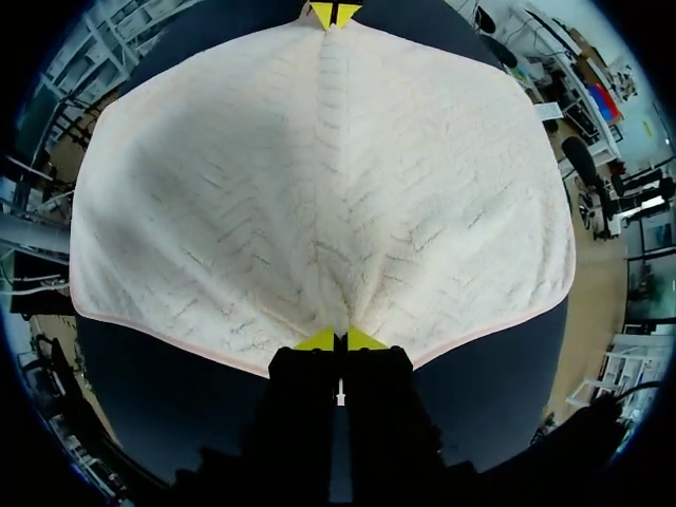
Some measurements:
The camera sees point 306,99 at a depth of 16.7 cm.
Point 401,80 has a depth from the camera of 17.9 cm.
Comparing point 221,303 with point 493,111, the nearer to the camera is point 221,303.
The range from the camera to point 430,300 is 15.4 cm.
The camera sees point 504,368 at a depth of 15.6 cm.
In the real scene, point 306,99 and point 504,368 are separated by 32.1 cm, point to point.
